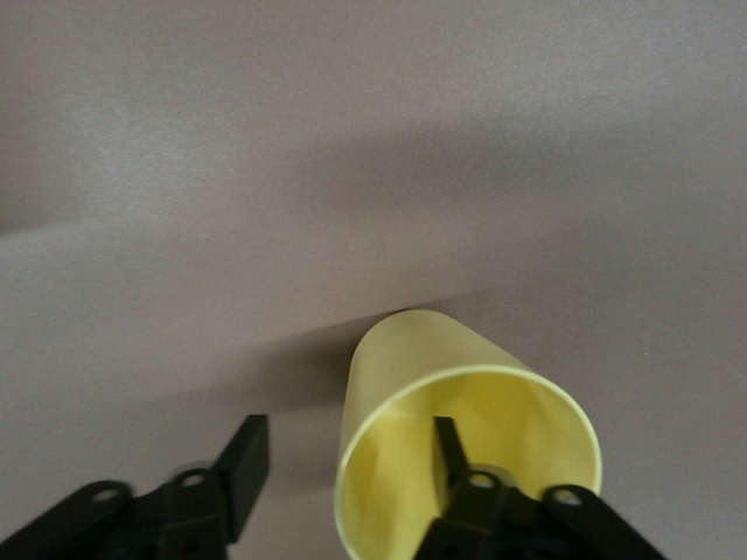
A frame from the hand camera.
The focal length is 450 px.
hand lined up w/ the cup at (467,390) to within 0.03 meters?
no
